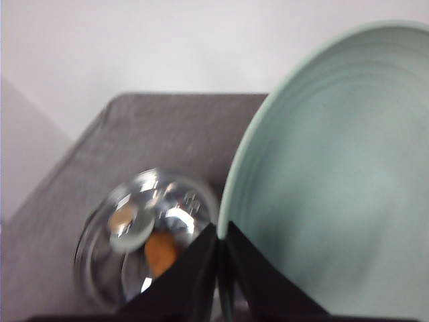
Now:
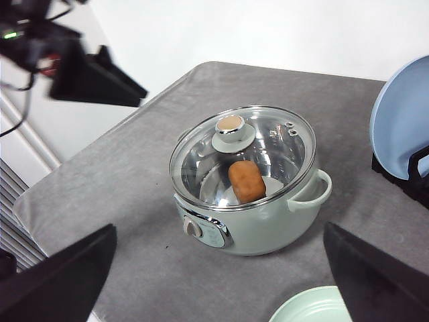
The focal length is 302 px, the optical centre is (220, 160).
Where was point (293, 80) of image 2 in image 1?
[207, 105]
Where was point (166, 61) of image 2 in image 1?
[80, 96]
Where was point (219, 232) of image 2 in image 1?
out of view
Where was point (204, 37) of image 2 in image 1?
[109, 71]
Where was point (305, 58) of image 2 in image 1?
[213, 80]
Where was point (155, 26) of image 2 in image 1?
[55, 65]
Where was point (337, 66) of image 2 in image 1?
[246, 84]
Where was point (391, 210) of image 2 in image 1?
hidden
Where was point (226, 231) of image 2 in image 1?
out of view
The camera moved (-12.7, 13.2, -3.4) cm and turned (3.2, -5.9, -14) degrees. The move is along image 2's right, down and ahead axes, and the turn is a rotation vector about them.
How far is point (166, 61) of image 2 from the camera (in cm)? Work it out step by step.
Same point in image 1: (80, 96)
Lens distortion: small
With the camera's turn undone = (80, 96) rotated by (-3.2, 5.9, 14) degrees = (134, 89)
Disparity in x = 134 - 166 = -32 px
Pixels from centre = 134 - 220 = -86 px
Depth = (focal length * move right - pixels from centre * move ahead) / disparity = (302 * (-12.7) - (-86) * (-3.4)) / (-32) = (-3835.4 - 292.4) / (-32) = -4127.8 / (-32) = 129.0 cm
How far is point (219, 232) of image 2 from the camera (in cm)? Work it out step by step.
Same point in image 1: out of view, so can't triangulate
Depth ~ 43.6 cm
